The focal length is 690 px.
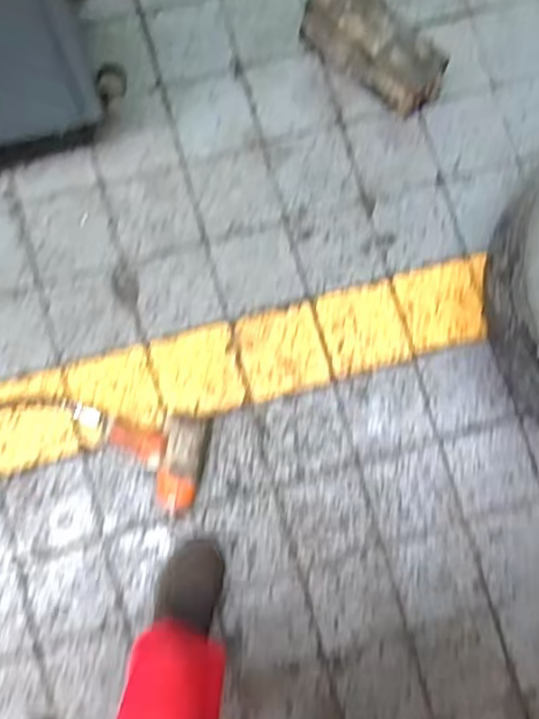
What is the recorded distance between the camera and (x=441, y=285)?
128.5 cm

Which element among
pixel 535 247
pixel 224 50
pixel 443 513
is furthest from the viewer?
pixel 224 50

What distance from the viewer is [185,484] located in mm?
1130

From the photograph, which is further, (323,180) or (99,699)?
(323,180)

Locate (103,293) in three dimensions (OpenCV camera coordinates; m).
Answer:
(-0.298, -0.118, 1.245)

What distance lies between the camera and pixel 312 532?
3.879ft

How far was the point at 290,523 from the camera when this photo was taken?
1.18m

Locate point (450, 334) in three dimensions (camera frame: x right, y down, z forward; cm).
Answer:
(32.9, -4.4, 126.4)

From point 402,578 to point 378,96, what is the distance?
2.889 ft

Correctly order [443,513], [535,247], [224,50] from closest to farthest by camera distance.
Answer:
[535,247], [443,513], [224,50]

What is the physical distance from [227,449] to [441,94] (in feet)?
2.54

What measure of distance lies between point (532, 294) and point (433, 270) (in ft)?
0.81

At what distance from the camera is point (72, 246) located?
1257 millimetres

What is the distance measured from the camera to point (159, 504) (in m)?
1.14

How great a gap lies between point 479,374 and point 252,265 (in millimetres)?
458

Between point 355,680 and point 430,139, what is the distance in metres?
0.99

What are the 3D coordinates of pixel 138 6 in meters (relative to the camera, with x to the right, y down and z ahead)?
(-0.244, -0.654, 1.341)

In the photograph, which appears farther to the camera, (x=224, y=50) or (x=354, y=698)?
(x=224, y=50)

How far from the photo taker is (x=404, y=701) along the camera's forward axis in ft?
3.75

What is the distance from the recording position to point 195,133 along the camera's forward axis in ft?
4.26

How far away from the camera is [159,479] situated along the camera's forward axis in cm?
114.1

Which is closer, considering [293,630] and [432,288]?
[293,630]

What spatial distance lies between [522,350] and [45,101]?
840 millimetres
